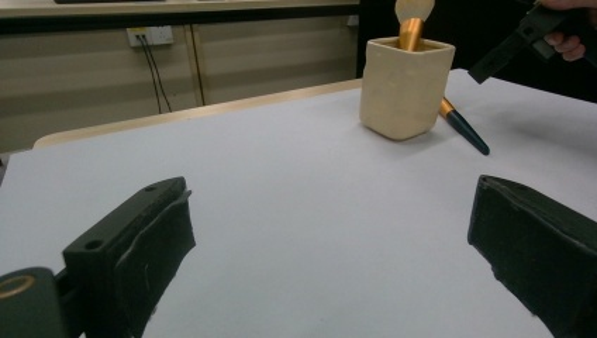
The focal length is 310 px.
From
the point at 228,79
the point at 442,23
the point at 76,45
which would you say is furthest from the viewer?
the point at 228,79

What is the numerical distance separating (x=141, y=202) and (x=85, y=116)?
150.3 centimetres

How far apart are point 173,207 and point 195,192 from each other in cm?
22.3

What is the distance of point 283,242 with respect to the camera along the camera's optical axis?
0.796 ft

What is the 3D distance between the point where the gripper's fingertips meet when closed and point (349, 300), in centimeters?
12.1

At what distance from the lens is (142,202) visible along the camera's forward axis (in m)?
0.075

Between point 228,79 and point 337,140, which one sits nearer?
point 337,140

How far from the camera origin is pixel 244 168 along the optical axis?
331mm

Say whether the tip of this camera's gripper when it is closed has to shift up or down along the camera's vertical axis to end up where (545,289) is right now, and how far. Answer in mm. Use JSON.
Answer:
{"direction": "down", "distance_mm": 20}

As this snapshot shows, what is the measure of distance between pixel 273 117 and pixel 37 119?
1265 millimetres

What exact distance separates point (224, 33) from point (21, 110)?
0.875 meters

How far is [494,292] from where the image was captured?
8.20 inches

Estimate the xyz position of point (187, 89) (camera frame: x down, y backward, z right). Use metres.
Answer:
(-0.387, -1.472, -0.535)

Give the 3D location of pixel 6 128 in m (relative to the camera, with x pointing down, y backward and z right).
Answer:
(-0.156, -1.167, -1.124)

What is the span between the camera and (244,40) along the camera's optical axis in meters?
1.516

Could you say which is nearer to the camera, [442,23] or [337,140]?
[337,140]

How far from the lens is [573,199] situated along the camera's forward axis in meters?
0.294

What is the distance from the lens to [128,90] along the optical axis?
133.1cm

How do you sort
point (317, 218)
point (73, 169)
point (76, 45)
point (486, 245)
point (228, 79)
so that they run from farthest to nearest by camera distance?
point (228, 79) → point (76, 45) → point (73, 169) → point (317, 218) → point (486, 245)

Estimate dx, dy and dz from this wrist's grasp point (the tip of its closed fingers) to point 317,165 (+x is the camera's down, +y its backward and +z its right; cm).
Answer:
(-1.2, -22.3, 1.1)

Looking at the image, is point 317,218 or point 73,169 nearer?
point 317,218

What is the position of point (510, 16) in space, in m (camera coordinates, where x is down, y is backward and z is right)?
(-0.431, -0.852, 0.595)

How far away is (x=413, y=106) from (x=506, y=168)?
12.3 centimetres

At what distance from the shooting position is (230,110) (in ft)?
1.725

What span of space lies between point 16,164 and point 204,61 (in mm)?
1252

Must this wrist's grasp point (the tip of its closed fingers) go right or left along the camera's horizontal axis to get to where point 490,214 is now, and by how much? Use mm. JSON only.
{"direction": "right", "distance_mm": 43}

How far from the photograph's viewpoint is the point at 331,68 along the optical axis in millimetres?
1890
